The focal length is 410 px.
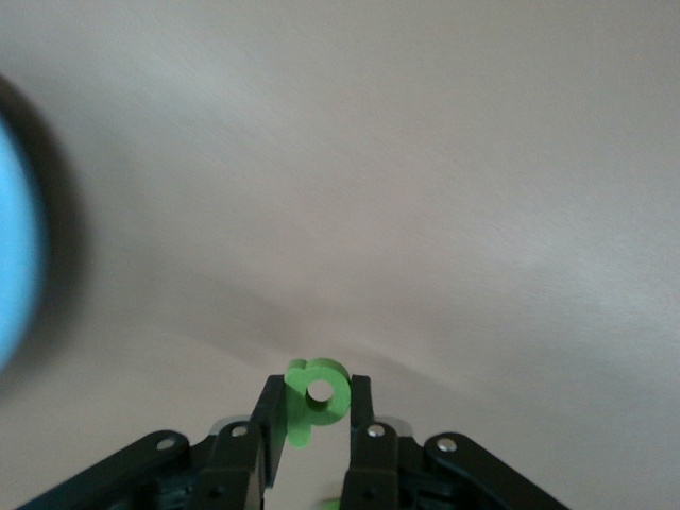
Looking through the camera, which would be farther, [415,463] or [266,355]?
[266,355]

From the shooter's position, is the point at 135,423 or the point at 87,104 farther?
the point at 135,423

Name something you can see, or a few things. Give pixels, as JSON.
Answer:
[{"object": "green letter", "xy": [316, 392]}]

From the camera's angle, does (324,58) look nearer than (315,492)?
Yes

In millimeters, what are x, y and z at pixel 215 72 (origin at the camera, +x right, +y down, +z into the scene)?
(-60, -88, 192)

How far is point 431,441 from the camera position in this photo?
11.2 cm

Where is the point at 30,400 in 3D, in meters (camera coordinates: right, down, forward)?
(-0.167, 0.075, 0.217)

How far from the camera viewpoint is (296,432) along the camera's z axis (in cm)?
15.3

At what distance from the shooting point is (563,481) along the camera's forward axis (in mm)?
213

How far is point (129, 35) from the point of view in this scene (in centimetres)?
19.1

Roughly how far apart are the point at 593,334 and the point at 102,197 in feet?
0.83

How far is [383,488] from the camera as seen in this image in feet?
0.29

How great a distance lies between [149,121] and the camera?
196mm

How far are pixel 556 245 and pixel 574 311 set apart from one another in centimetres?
3.4

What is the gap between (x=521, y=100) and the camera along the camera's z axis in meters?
0.19

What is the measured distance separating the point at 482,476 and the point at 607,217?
6.02 inches

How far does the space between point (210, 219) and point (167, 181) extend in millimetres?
28

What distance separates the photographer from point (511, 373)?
0.678ft
